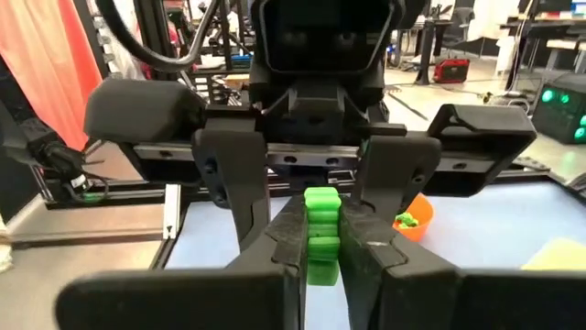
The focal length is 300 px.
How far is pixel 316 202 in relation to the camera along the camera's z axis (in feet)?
0.32

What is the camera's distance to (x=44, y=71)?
2614 mm

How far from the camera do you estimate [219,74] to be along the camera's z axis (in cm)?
214.5

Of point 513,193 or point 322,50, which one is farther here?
point 513,193

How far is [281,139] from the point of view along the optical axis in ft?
0.47

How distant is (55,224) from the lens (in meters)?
0.56

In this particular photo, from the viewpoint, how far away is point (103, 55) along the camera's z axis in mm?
3489

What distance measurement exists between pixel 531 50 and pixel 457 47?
1.46 m

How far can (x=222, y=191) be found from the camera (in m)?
0.14

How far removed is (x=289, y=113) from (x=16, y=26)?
3310mm

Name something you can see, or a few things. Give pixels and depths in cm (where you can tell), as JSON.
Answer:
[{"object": "small ribbed green Halloween decoration", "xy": [320, 225], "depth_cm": 9.9}, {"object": "green trinket", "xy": [403, 220]}]

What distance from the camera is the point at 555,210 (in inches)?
20.40

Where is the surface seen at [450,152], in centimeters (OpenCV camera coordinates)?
(7.5, -0.6, 14.2)

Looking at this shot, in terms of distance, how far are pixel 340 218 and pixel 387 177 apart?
0.120 ft

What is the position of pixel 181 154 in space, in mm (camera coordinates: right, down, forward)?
(-54, -5, 145)

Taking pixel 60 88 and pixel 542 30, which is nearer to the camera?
pixel 60 88

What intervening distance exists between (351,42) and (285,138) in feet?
0.17

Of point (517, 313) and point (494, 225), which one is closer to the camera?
point (517, 313)
